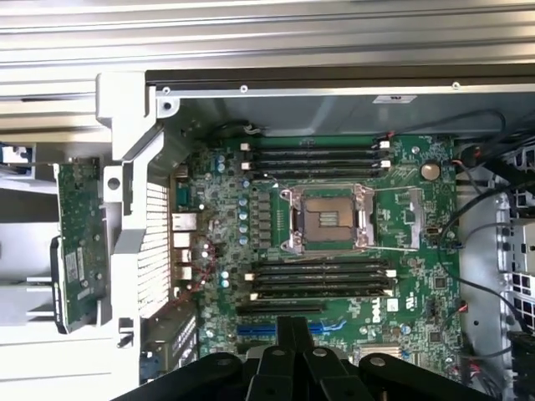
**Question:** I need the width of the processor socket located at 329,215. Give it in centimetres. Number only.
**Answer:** 8.6

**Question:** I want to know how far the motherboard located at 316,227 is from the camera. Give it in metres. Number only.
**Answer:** 0.355

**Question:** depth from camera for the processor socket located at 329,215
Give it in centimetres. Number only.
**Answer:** 35.6

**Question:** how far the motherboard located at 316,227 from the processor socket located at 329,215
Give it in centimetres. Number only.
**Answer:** 2.0

